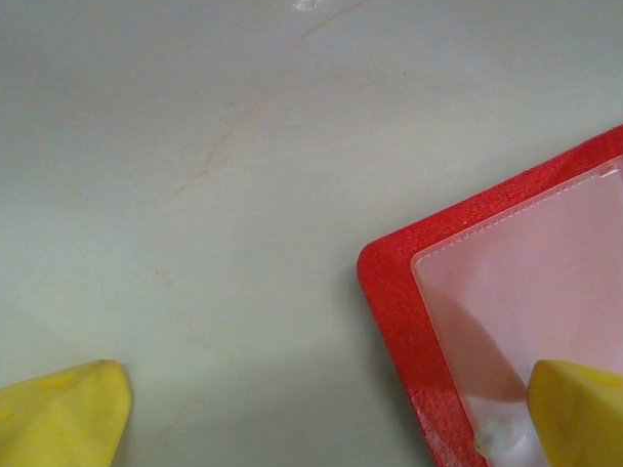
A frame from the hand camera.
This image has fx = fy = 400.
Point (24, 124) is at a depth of 9.0 cm.
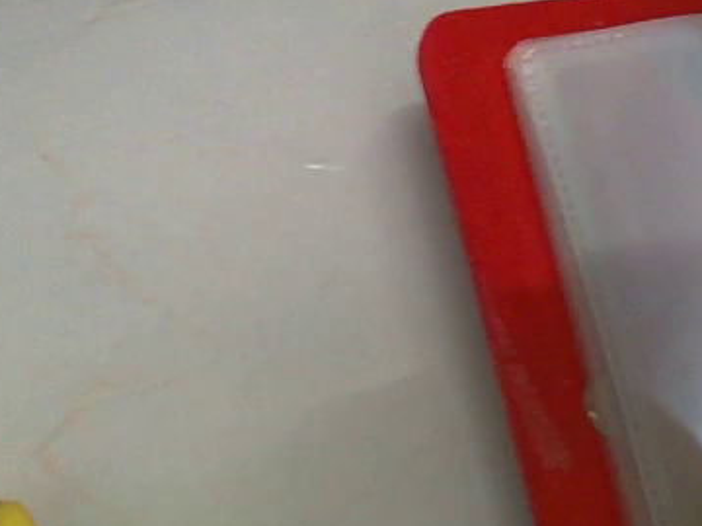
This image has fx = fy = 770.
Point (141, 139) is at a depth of 10.9 cm.
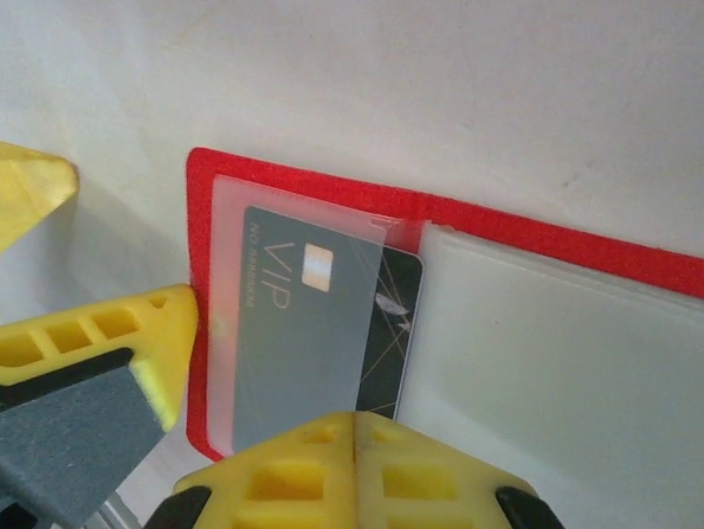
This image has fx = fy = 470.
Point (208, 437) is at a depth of 17.6 cm.
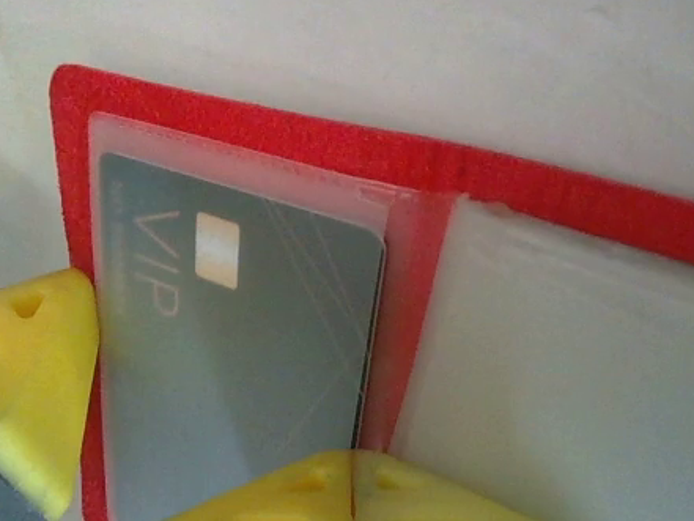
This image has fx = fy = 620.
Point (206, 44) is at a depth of 9.6 cm.
